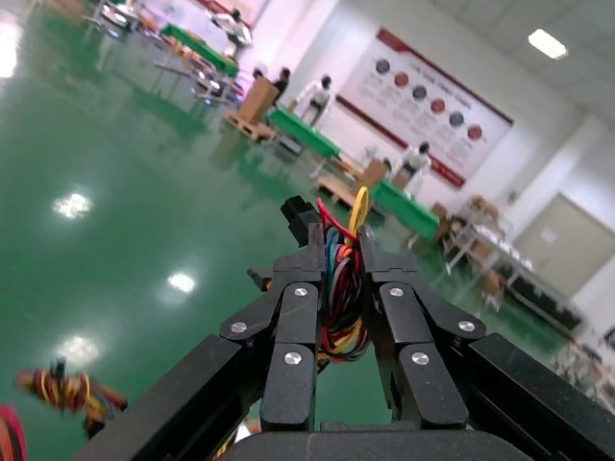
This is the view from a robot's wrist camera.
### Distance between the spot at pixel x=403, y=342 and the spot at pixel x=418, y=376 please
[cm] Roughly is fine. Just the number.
1

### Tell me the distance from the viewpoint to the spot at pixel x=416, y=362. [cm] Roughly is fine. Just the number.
9

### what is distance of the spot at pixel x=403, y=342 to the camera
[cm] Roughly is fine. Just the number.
9

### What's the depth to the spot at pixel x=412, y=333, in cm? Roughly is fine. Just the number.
10

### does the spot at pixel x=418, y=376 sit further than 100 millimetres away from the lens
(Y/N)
N.

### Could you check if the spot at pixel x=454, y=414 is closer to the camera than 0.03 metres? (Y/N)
N.

